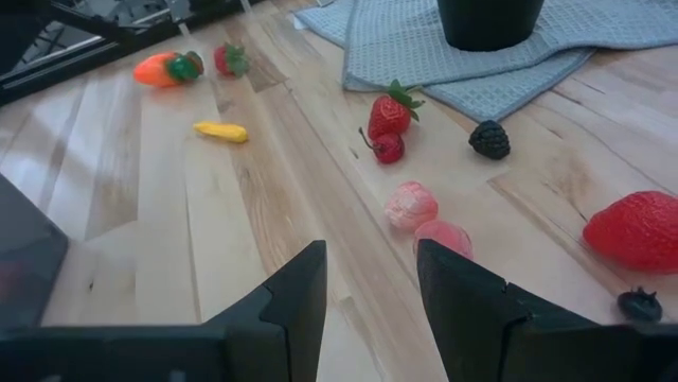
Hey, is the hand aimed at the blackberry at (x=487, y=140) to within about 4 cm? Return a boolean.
False
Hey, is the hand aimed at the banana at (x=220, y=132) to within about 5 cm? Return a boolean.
False
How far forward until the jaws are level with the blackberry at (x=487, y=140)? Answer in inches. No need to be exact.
5 in more.
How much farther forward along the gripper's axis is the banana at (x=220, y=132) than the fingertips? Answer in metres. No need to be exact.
0.22 m ahead.
